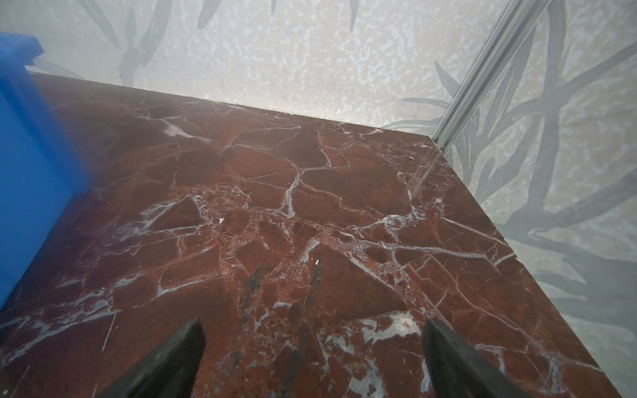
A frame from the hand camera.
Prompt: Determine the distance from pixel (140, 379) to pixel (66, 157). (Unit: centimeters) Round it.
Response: 22 centimeters

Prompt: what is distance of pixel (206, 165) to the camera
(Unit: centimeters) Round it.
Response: 27 centimeters

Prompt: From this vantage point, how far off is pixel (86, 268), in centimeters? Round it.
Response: 17 centimeters

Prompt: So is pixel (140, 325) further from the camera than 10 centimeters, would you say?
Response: Yes

